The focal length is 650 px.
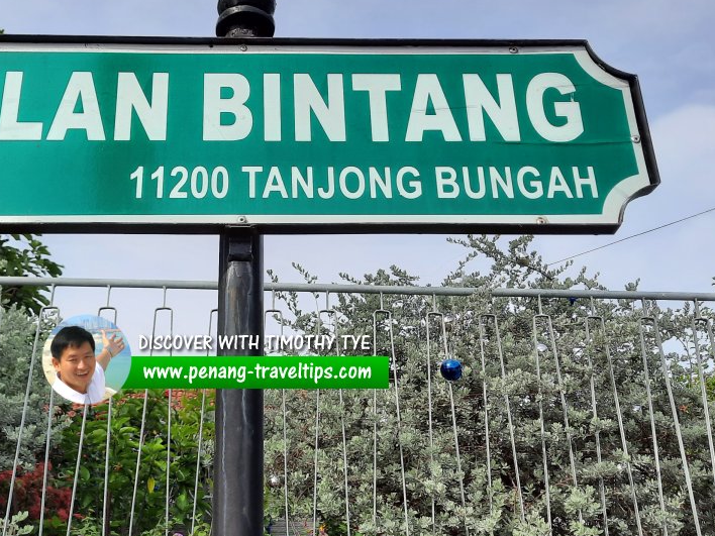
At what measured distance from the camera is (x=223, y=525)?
1115 millimetres

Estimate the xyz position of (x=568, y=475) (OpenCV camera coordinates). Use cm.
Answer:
(94, 94, 315)

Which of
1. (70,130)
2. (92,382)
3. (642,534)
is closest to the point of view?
(92,382)

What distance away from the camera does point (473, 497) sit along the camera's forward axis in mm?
2999

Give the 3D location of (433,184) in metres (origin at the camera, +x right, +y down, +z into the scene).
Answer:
(0.15, -0.18, 1.37)

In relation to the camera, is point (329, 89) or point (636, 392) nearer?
point (329, 89)

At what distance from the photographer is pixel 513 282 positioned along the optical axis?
3.77 meters

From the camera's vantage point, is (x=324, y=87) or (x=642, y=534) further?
(x=642, y=534)

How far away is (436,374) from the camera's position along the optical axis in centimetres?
333

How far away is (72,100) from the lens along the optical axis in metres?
1.31

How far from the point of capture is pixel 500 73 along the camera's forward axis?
150 cm

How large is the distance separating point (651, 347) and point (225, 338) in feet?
9.58

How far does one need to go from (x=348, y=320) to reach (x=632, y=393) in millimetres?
1423

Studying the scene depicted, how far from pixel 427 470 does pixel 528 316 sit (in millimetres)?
986

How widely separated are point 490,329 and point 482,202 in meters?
2.19

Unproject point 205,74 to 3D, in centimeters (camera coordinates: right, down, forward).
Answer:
(-33, -42, 135)

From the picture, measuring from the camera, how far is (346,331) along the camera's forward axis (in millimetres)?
3404

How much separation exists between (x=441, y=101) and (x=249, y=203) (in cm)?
50

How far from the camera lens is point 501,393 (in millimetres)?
3201

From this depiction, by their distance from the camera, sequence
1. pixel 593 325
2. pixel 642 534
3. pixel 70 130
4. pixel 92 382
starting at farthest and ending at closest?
1. pixel 593 325
2. pixel 642 534
3. pixel 70 130
4. pixel 92 382

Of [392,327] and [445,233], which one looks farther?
[392,327]

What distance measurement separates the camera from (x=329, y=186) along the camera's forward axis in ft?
4.32

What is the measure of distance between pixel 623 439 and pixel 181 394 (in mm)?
2787
